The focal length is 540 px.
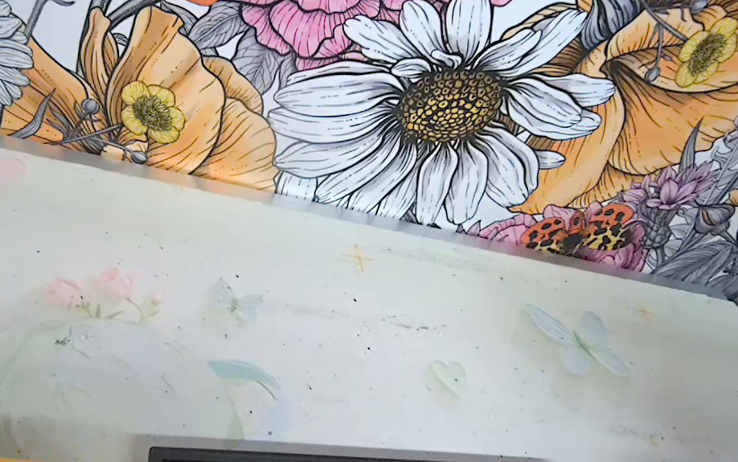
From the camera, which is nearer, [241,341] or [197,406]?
[197,406]

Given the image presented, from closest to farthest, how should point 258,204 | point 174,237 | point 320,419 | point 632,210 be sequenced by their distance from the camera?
1. point 320,419
2. point 174,237
3. point 258,204
4. point 632,210

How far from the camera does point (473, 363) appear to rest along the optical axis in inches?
19.87

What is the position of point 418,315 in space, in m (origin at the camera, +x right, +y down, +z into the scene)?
(0.043, 0.076, 0.521)

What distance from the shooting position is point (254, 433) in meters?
0.36

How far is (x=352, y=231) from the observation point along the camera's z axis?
56.9cm

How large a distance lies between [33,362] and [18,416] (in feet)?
0.12

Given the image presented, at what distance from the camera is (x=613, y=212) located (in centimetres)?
71.2

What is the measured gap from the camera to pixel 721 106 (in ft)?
2.09

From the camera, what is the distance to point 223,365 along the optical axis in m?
0.39

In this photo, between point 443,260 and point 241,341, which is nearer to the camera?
point 241,341

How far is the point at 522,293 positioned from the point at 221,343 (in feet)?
1.17

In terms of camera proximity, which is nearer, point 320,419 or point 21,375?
point 21,375

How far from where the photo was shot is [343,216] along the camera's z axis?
1.968 feet

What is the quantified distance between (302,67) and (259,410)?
291 millimetres

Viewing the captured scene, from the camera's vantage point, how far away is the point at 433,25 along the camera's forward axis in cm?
50.6

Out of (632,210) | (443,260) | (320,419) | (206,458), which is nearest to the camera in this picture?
(206,458)

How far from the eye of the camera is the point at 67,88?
469 mm

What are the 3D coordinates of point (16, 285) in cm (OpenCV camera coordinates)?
(-25.5, 3.6, 36.3)

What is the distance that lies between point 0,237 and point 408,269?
14.46 inches

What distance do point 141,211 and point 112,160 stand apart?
8.3 cm

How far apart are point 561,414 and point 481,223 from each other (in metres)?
0.24

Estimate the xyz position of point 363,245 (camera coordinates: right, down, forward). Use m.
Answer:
(-0.009, 0.015, 0.560)
